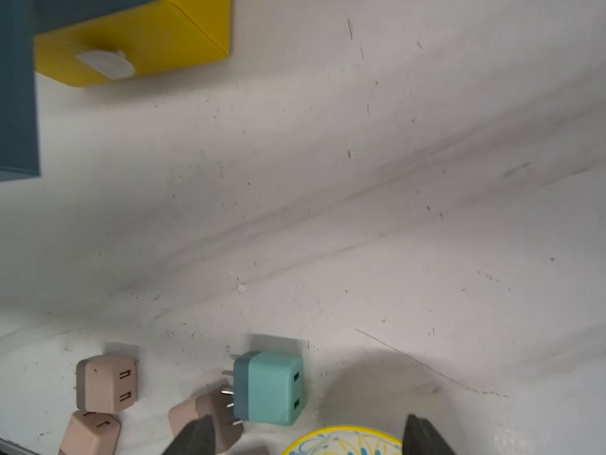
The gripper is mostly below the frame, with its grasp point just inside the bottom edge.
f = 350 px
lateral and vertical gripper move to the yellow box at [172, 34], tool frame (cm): 10 left, 10 up
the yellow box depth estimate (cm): 25
